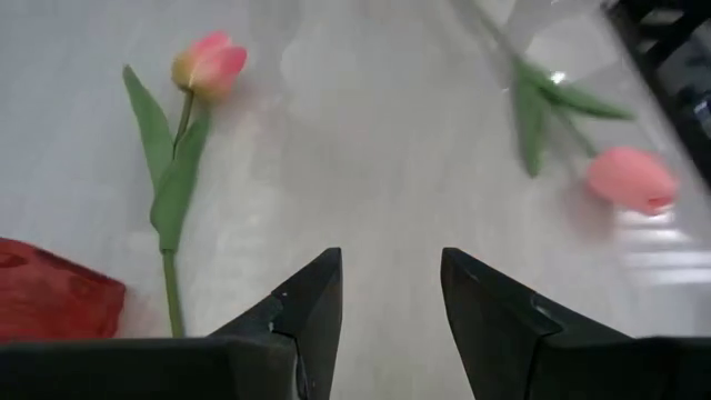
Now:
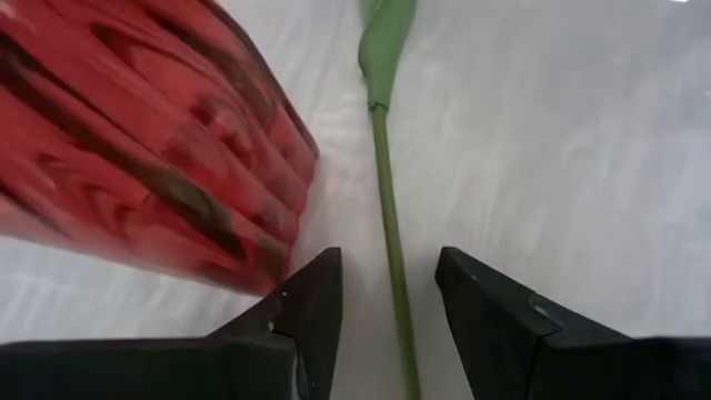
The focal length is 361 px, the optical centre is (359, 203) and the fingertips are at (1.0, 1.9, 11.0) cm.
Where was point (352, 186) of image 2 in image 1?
[153, 303]
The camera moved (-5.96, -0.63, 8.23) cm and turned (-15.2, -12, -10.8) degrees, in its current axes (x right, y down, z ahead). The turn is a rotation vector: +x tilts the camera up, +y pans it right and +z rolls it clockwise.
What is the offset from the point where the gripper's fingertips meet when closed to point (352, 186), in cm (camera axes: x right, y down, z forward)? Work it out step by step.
Same point in image 1: (153, 303)
Lens distortion: small
With the camera's turn undone = (153, 303) rotated by (15.2, 12, 10.8) degrees = (242, 172)
Disparity in x = 242 − 352 = -110 px
Pixels from centre = 242 − 359 = -117 px
Depth = (focal length × move right − pixels from centre × move ahead) / disparity = (361 × (-5.96) − (-117) × 8.23) / (-110) = (-2151.56 − (-962.91)) / (-110) = -1188.65 / (-110) = 10.8 cm
Right of the camera = (x − centre x) × depth / focal length = (352 − 359) × 10.8 / 361 = -0.2 cm
Down from the camera = (y − centre y) × depth / focal length = (186 − 203) × 10.8 / 361 = -0.5 cm
From the fingertips = (right, down, depth) − fingertips = (-0.2, -0.5, 10.8) − (1.0, 1.9, 11.0) = (-1.2, -2.4, -0.2) cm
Would closing now pinch that exact spot? no
